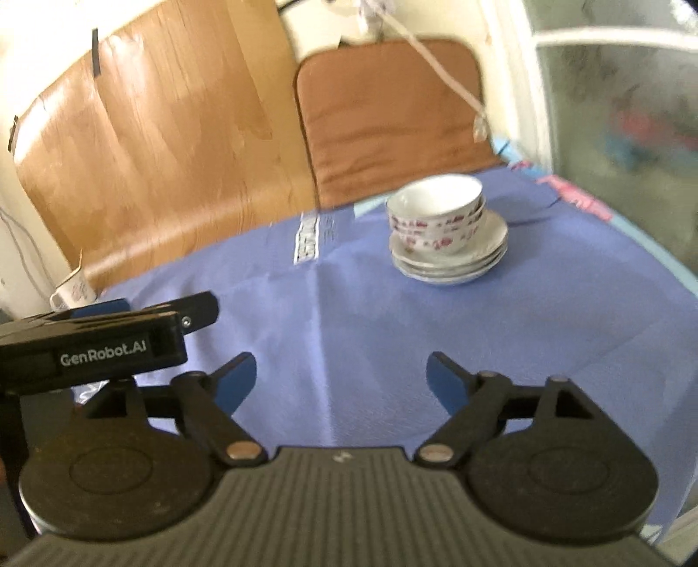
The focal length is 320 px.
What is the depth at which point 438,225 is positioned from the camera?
0.795 feet

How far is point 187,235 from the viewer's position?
2.114ft

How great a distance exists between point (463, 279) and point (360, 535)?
0.24 meters

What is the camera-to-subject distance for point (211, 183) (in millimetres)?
610

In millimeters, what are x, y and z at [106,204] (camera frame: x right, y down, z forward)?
(-540, -179, 601)

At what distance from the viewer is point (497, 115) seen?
0.57 metres

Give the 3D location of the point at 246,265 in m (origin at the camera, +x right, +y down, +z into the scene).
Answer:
(-0.131, -0.022, 0.453)

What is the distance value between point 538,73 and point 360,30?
1.159ft

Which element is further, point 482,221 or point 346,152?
point 346,152

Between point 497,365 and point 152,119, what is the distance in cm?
69.9

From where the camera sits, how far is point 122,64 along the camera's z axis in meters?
0.44

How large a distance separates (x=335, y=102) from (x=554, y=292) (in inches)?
19.29

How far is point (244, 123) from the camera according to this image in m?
0.55

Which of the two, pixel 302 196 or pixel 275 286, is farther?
pixel 302 196

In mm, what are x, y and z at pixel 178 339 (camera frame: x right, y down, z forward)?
(-63, 23, 117)

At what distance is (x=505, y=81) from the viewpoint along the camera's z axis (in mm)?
516

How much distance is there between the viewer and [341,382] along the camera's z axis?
0.23 metres

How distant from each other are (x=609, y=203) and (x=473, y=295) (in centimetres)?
45.2

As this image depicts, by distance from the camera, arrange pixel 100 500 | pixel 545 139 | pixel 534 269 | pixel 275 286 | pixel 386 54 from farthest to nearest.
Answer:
1. pixel 545 139
2. pixel 386 54
3. pixel 275 286
4. pixel 534 269
5. pixel 100 500

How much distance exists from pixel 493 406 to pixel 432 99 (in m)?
0.61

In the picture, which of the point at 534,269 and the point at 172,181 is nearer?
the point at 534,269

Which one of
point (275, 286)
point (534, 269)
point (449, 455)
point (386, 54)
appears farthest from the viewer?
point (386, 54)

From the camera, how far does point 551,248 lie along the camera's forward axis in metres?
0.27
